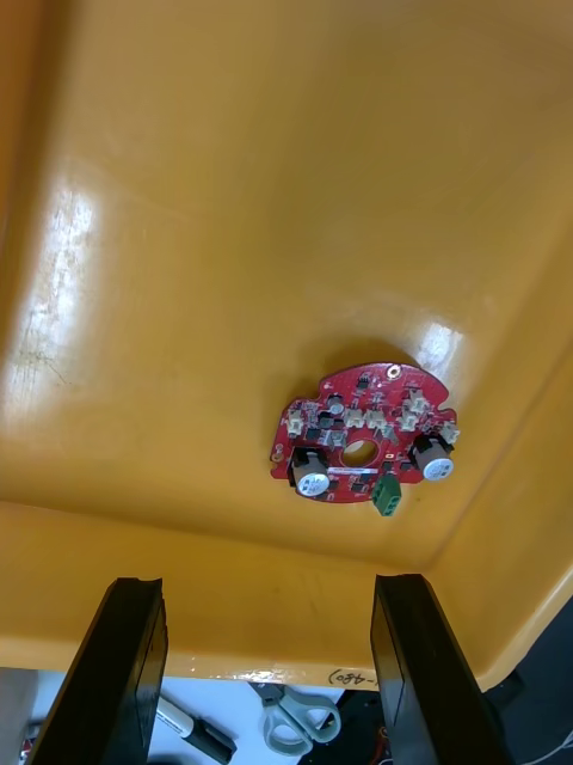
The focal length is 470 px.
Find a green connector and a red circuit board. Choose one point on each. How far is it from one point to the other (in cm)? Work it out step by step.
Green connector: pixel (387, 493), depth: about 24.3 cm
Red circuit board: pixel (390, 391), depth: about 21.8 cm
Gap in the image plane: about 5.4 cm
Depth gap = 24.3 - 21.8 = 2.5 cm
Straight-line distance = sqrt(gap in the image plane^2 + depth gap^2) = sqrt(5.4^2 + 2.5^2) = 6.0 cm
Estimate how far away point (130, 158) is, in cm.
17.0
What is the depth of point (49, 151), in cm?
16.3
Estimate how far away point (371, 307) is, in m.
0.213
